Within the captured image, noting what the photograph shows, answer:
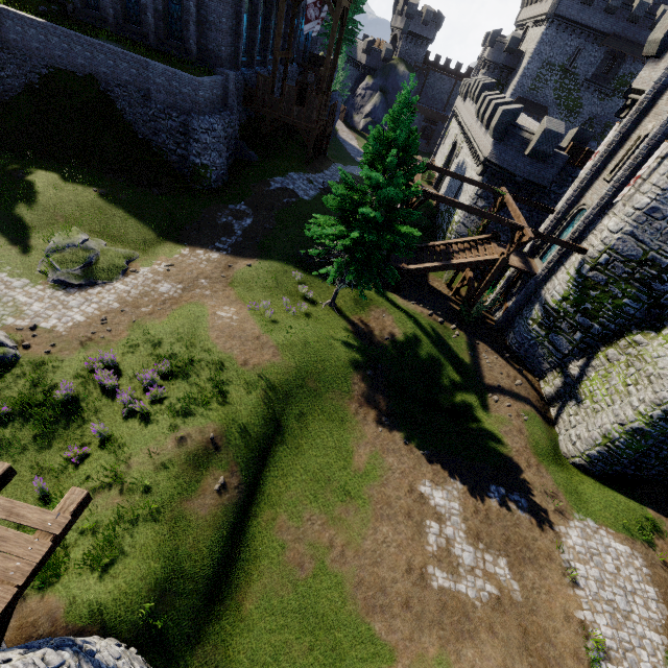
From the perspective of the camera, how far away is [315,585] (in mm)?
10695

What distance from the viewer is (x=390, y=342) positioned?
61.5 ft

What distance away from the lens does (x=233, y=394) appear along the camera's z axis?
539 inches

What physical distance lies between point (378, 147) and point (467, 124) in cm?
2963

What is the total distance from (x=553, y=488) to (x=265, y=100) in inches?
1251

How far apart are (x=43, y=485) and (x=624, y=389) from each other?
23.3 metres

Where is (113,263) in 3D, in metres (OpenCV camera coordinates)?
(-11.85, -3.78, 17.92)

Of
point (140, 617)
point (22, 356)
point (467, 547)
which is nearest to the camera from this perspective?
point (140, 617)

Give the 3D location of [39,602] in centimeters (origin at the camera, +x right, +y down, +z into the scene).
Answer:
(-688, 627, 779)

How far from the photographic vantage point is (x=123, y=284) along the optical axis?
17703 mm

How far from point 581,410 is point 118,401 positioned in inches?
840

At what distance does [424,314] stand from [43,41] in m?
29.7

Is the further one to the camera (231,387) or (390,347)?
(390,347)

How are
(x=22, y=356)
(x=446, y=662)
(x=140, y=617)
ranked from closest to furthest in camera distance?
(x=140, y=617)
(x=446, y=662)
(x=22, y=356)

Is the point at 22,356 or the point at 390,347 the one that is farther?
the point at 390,347

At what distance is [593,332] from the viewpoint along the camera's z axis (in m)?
17.9

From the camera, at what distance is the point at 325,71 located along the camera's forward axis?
24547mm

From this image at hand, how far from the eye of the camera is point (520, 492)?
14461 millimetres

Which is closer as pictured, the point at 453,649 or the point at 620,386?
the point at 453,649

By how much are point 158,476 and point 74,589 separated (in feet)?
10.0

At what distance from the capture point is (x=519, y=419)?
1727 cm

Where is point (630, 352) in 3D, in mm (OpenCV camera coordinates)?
(14614, 899, 16438)

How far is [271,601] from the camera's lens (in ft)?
33.2
